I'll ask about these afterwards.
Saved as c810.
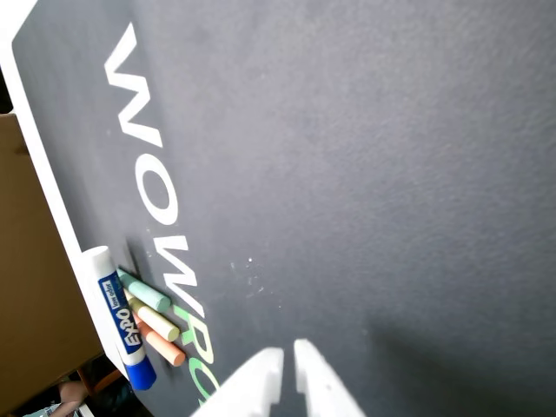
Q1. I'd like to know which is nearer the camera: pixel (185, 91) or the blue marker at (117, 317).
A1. pixel (185, 91)

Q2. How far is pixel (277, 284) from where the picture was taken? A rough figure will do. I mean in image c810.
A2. 5 inches

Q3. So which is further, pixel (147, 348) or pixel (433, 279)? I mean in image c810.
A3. pixel (147, 348)

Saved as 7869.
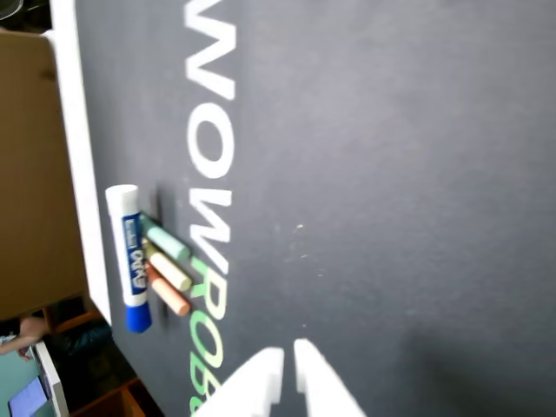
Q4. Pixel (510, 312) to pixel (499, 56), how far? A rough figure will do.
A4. 3 inches

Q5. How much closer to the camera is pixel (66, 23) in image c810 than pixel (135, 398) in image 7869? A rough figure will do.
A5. 54 inches

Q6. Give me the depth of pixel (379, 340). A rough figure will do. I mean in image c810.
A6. 4 inches

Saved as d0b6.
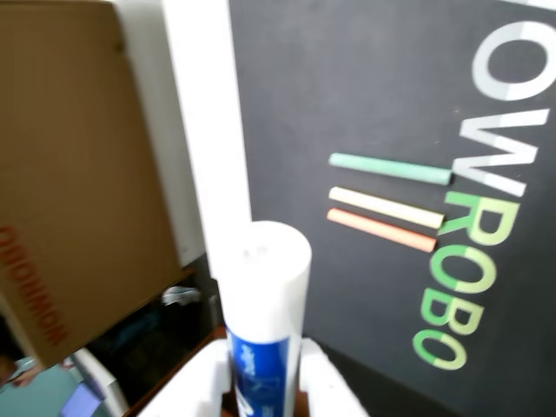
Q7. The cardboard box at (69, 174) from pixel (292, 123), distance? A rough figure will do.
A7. 10 inches

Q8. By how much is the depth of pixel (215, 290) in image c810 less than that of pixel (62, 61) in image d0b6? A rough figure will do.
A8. 6 inches

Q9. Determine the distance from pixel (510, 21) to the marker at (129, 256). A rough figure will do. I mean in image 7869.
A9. 9 inches

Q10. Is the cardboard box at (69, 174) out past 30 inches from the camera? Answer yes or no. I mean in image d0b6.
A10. no

